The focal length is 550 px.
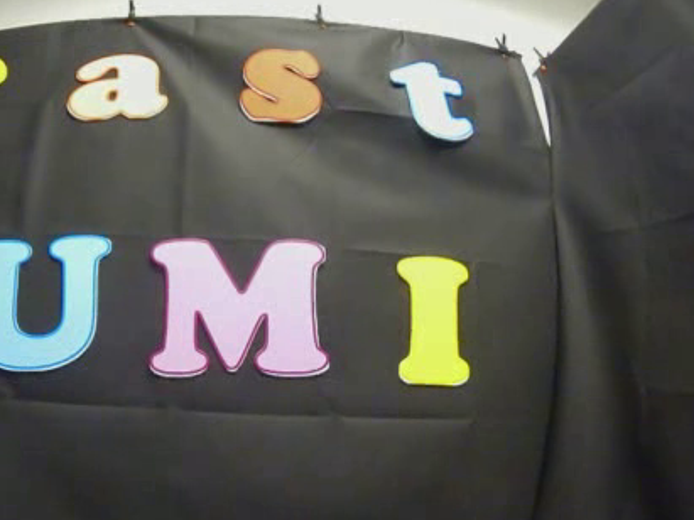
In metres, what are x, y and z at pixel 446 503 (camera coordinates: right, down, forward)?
(0.212, 0.506, 0.944)

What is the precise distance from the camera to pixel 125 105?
115.0cm

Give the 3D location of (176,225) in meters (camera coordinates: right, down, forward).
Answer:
(-0.323, -0.084, 1.038)

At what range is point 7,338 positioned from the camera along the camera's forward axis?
0.85 metres

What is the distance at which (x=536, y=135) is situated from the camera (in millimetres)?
1379

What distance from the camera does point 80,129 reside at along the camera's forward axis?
1089mm

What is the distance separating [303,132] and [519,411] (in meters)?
0.81

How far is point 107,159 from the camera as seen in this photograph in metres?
1.07

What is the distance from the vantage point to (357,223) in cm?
113.7

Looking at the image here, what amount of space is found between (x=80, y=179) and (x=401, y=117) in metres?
0.75

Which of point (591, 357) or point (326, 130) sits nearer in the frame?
point (591, 357)

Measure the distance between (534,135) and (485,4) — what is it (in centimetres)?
74.7

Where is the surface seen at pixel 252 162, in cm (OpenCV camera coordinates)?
(-18.7, -23.9, 114.9)

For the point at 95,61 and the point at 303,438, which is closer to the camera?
the point at 303,438

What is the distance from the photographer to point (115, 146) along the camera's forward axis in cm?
109.0

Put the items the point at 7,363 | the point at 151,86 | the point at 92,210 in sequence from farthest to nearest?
the point at 151,86, the point at 92,210, the point at 7,363

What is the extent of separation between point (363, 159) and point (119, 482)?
0.91 metres

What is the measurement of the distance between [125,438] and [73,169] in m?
0.64

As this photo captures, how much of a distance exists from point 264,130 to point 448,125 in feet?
1.49

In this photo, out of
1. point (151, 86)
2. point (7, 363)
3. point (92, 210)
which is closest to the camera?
point (7, 363)

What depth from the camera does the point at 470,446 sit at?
99.7 centimetres

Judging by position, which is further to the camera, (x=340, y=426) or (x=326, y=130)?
(x=326, y=130)

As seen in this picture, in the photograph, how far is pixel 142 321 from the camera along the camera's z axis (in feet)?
3.06
